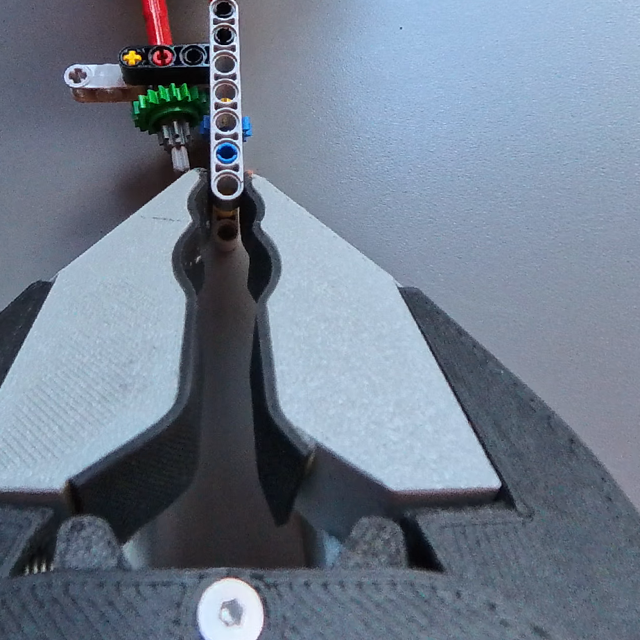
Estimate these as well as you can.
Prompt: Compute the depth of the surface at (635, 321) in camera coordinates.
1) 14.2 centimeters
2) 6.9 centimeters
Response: 1

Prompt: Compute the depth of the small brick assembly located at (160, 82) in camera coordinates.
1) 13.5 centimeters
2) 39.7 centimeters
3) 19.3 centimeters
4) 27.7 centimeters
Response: 1

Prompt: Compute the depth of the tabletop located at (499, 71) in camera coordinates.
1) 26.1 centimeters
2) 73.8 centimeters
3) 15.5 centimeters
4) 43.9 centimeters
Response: 3

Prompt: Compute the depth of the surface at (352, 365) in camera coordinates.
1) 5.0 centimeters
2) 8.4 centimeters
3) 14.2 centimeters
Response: 2

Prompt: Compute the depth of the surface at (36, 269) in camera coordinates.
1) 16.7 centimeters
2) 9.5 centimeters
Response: 1

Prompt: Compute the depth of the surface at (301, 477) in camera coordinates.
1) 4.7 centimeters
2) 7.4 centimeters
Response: 2

